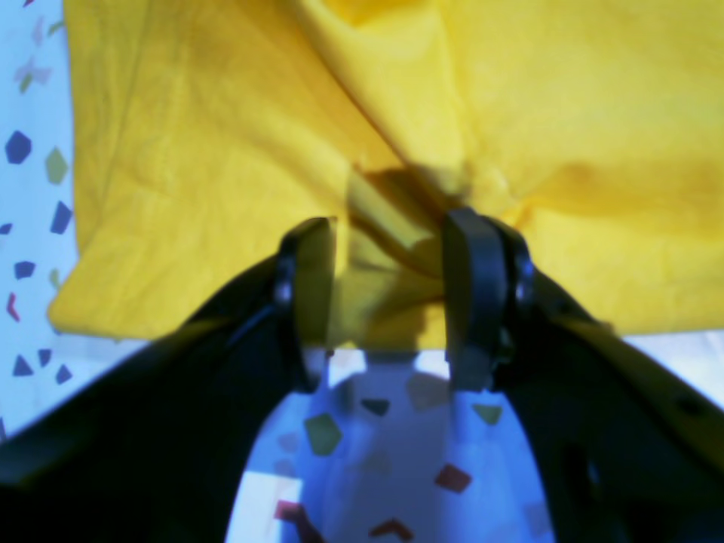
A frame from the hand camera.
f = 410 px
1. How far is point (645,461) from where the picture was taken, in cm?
It's about 5.4 cm away.
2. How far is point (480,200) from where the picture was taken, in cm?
It's about 13.3 cm away.
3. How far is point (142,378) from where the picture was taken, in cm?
It's about 6.5 cm away.
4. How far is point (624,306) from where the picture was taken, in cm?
It's about 11.9 cm away.
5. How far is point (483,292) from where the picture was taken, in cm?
It's about 8.1 cm away.
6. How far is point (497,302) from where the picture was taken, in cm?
It's about 8.1 cm away.
